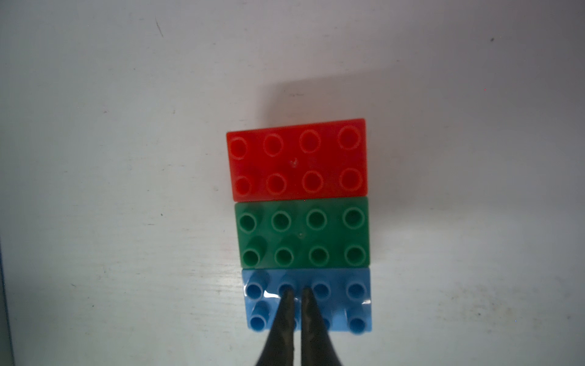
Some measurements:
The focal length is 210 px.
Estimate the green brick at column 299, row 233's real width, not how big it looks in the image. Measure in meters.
0.030 m

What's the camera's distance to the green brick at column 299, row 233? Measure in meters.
0.094 m

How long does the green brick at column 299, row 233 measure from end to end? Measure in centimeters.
6.0 cm

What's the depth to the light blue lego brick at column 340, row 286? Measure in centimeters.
9.6 cm

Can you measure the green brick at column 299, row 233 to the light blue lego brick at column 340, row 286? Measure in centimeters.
3.0 cm

